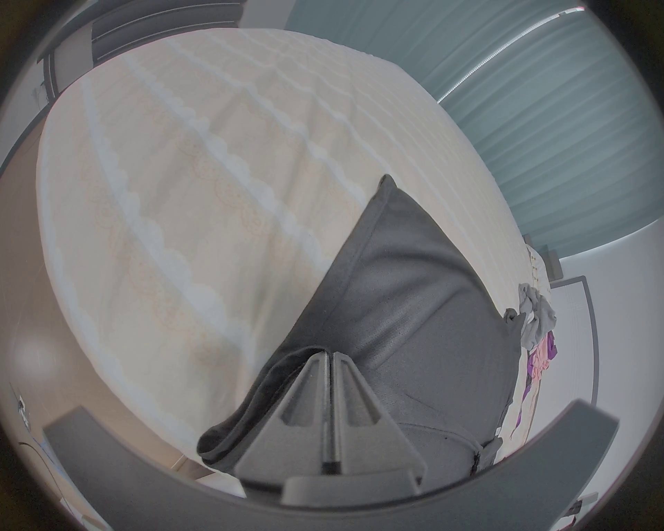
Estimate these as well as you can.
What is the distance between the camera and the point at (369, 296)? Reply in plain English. The photo places the point at (369, 296) at a depth of 139mm.
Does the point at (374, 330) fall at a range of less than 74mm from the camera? no
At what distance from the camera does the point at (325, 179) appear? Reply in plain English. From the lens, the point at (325, 179) is about 150mm away.
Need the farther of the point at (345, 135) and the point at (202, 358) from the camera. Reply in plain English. From the camera's viewpoint, the farther of the point at (345, 135) and the point at (202, 358) is the point at (345, 135).
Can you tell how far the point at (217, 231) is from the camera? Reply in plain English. Relative to the camera, the point at (217, 231) sits at a depth of 102mm.
